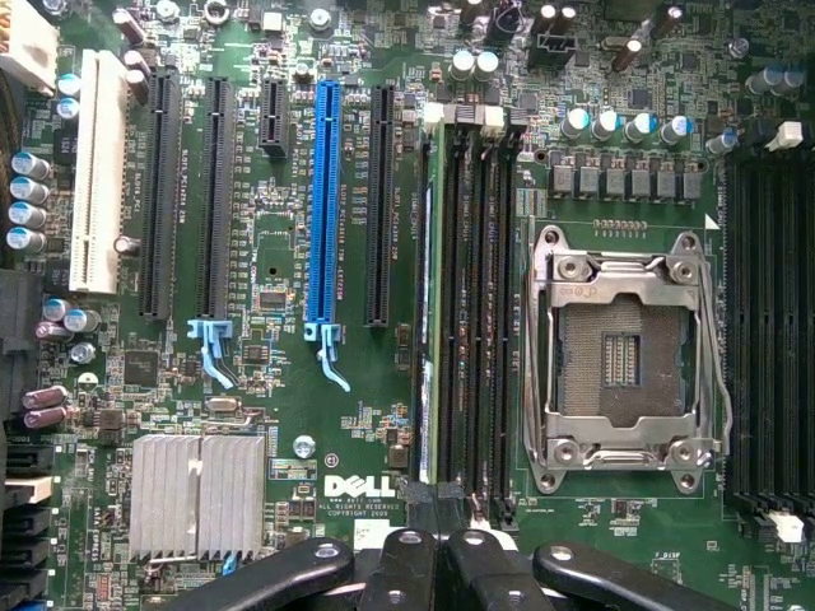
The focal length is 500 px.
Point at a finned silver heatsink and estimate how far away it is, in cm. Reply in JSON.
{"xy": [231, 521], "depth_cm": 17.9}
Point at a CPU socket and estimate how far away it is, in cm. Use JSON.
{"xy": [620, 336], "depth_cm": 19.4}
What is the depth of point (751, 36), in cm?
20.6
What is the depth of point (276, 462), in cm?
18.7
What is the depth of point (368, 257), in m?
0.19
